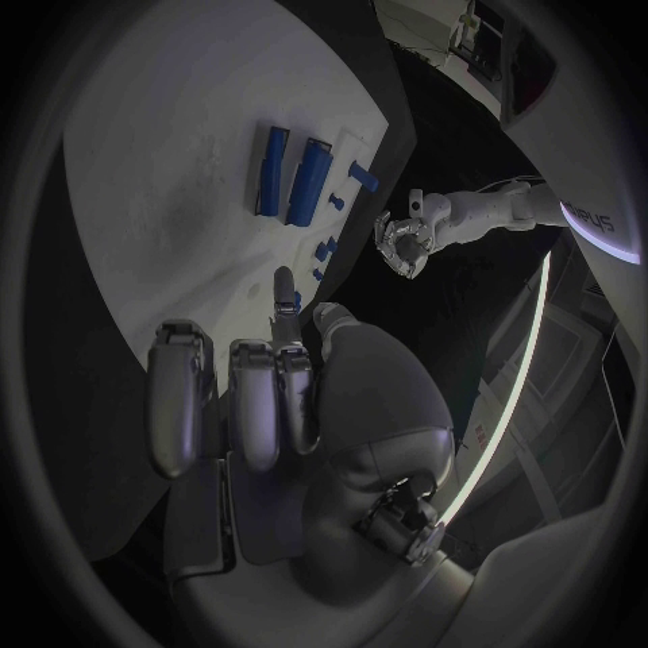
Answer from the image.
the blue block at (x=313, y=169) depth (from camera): 5.1 inches
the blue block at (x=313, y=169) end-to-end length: 2.5 inches
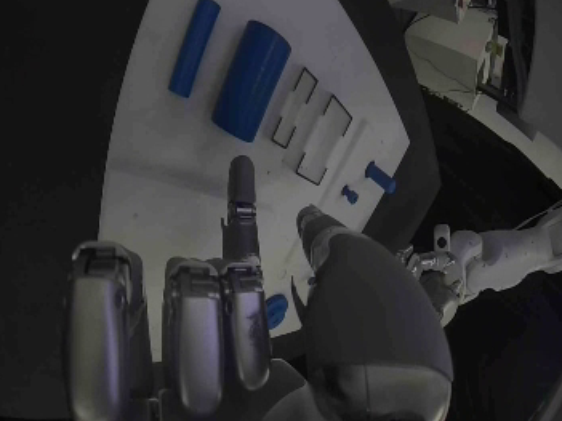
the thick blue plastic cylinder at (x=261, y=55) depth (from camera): 4.4 inches
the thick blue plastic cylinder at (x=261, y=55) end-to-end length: 2.4 inches
